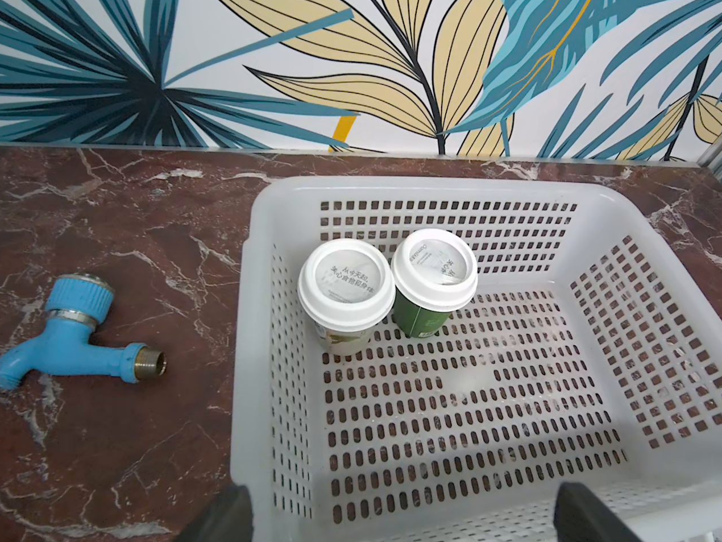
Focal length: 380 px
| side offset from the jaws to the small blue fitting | Left 9.6 inches. |
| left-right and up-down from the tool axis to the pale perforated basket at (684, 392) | Right 9.0 inches and down 5.0 inches. |
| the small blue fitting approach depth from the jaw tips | 6.6 inches. |
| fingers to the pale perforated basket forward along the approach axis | 6.9 inches. |
